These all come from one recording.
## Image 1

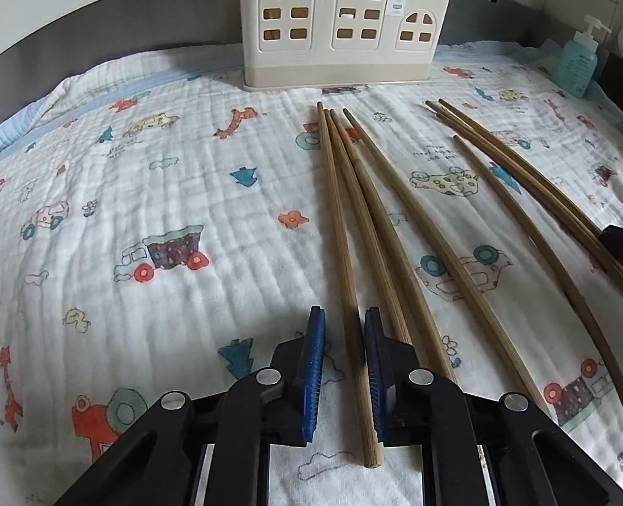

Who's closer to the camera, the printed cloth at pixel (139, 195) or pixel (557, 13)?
The printed cloth at pixel (139, 195), by the look of it.
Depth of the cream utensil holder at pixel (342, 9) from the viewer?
It's 19.7cm away.
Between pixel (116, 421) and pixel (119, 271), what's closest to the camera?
Pixel (116, 421) is closer to the camera.
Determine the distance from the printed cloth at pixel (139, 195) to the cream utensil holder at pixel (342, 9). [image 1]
It comes to 20.7cm.
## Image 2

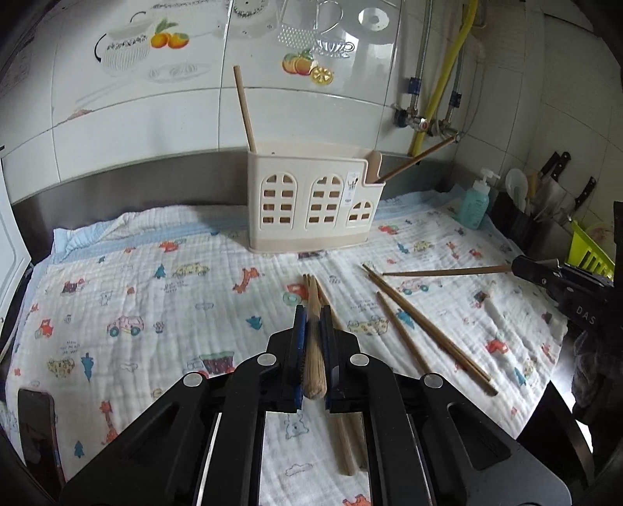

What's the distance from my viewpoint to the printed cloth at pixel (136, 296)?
Close to 23.2cm.
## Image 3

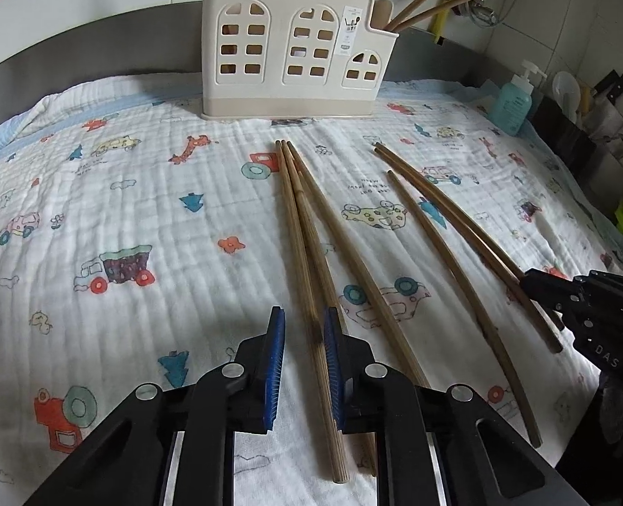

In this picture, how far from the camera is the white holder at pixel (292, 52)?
Somewhere near 20.7cm.
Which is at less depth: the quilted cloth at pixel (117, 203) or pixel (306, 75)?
The quilted cloth at pixel (117, 203), it seems.
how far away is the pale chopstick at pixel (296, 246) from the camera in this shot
Around 16.3cm.
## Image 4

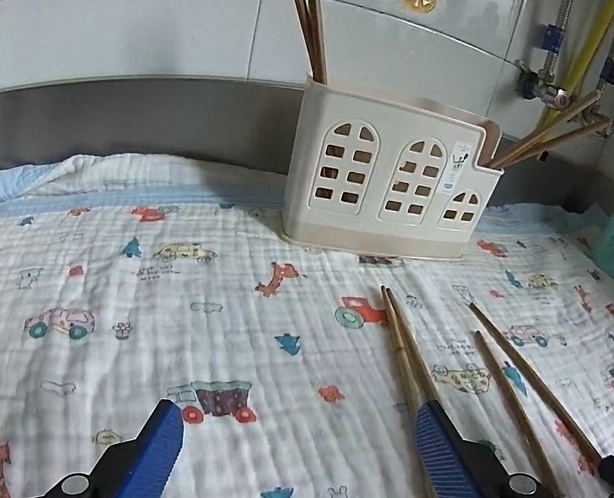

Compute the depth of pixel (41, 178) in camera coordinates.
That's 33.2cm.
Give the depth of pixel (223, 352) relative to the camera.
Maybe 22.9cm.
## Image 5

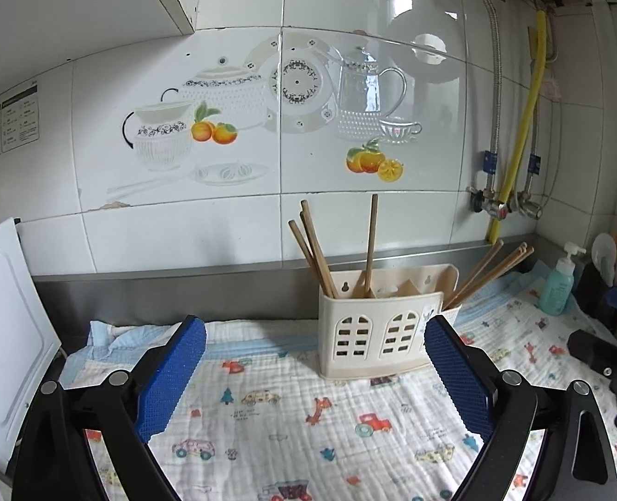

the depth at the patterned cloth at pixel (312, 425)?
That's 30.0cm.
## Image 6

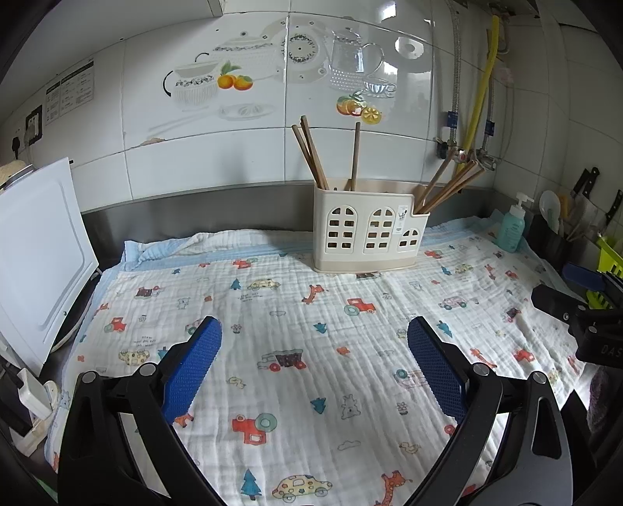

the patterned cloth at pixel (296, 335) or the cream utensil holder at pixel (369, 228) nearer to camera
Pretty sure it's the patterned cloth.
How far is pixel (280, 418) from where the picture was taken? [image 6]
Pixel (280, 418) sits about 19.3cm away.
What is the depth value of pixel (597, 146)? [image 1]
Somewhere near 23.8cm.
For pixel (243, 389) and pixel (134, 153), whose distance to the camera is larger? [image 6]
Pixel (134, 153), by depth.
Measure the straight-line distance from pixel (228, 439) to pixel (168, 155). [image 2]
It comes to 40.4cm.
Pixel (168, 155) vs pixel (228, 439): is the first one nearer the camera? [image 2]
no
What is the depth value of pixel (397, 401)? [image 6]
It's about 20.8cm away.
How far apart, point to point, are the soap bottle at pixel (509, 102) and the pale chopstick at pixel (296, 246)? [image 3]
Best guess: 51.5cm.
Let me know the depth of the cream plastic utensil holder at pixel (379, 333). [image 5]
Around 33.4cm.
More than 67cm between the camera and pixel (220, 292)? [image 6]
no
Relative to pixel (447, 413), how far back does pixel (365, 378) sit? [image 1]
Depth difference is 5.5cm.
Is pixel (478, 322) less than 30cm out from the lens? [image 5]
no
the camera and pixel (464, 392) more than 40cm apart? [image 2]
no
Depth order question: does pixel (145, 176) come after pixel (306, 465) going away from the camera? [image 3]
yes
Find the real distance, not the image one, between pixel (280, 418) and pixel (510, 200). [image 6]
Roughly 78.1cm.
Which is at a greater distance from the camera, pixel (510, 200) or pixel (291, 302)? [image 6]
It would be pixel (510, 200).
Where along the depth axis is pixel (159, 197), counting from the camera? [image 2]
The camera is 33.8cm from pixel (159, 197).
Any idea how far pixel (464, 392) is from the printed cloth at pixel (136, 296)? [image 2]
My estimate is 39.8cm.
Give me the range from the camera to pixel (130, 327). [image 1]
Looks like 12.5cm.
